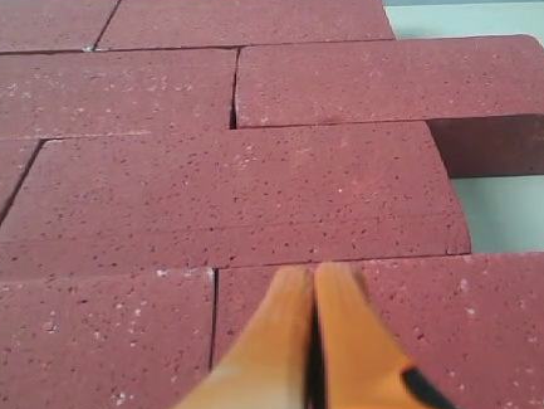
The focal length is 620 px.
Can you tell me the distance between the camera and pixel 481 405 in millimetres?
236

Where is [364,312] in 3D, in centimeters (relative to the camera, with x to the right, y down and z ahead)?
(1.4, 1.7, 9.7)

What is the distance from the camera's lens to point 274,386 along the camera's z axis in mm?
78

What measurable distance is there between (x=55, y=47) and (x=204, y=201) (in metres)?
0.237

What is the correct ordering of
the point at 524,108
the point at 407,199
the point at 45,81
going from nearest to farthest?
the point at 407,199 < the point at 524,108 < the point at 45,81

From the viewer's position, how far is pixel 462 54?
0.447 m

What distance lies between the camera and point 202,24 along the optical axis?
1.681 feet

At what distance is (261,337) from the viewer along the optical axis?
0.090 m

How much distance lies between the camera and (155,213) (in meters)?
0.331

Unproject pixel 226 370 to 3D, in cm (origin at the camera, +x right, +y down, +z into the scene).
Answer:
(-0.6, 2.1, 8.2)

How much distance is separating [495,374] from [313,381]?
0.546 ft

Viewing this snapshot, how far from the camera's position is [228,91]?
42.8 centimetres

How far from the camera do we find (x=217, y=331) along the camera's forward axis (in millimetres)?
270

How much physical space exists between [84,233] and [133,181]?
0.043m

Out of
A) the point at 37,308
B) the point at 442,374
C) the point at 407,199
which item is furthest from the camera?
the point at 407,199

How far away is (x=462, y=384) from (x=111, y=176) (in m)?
0.218

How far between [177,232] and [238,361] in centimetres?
23.9

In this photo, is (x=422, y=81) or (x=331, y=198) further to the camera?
(x=422, y=81)

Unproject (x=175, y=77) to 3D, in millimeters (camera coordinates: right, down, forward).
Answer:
(-70, -92, 447)

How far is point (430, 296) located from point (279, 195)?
101 mm

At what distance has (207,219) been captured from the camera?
32.5 centimetres

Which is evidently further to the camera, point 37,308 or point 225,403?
point 37,308

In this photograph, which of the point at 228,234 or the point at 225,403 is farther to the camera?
the point at 228,234
